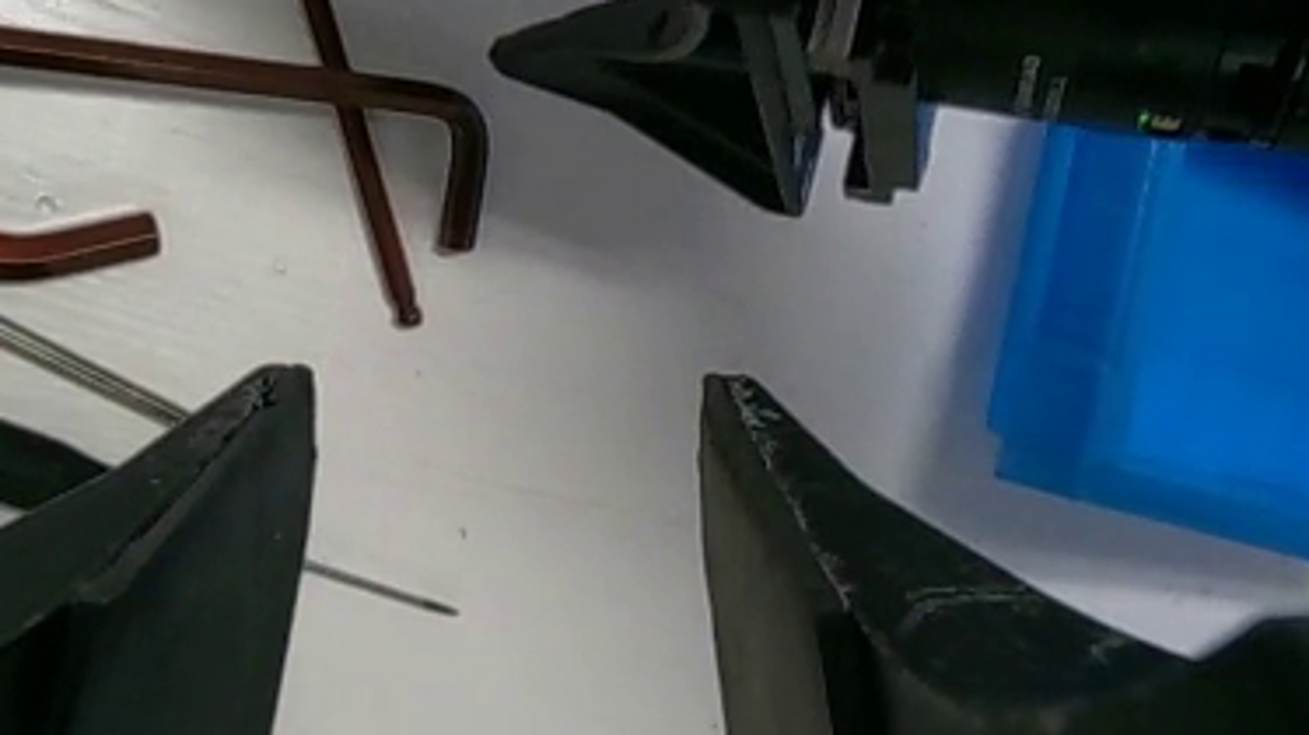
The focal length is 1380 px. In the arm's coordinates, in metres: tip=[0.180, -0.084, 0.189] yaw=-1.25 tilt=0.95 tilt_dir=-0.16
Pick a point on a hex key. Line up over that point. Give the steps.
Hex key: pixel (106, 243)
Where the gripper would land: (94, 270)
Error right in the image ≈ 0.002 m
Error up in the image ≈ 0.007 m
Image right, in the arm's axes = (cos(yaw), sin(yaw)) = (cos(-1.25), sin(-1.25)) = (0.315, -0.949)
Image up, in the arm's axes = (-sin(yaw), cos(yaw)) = (0.949, 0.315)
Move = error right · image right + error up · image up = 0.002 · (0.315, -0.949) + 0.007 · (0.949, 0.315) = (0.007, 0.000) m
New position = tip + move = (0.180, -0.084) + (0.007, 0.000) = (0.187, -0.084) m
Length of the move = √(0.007² + 0.000²) = 0.007 m
Lined up before moving (within 0.02 m)? 0.007 < 0.02, so yes
